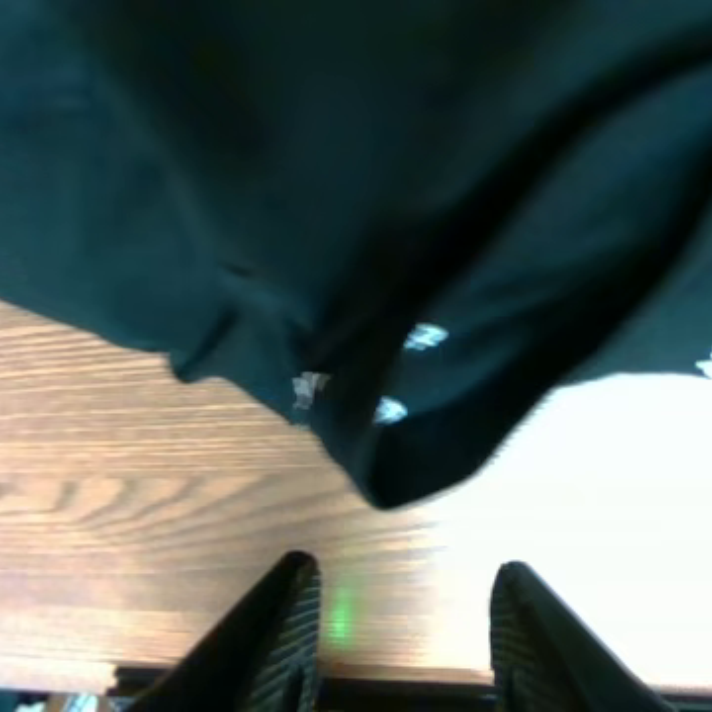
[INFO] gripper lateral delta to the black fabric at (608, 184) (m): right 0.040
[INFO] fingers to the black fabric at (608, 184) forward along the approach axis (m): 0.060
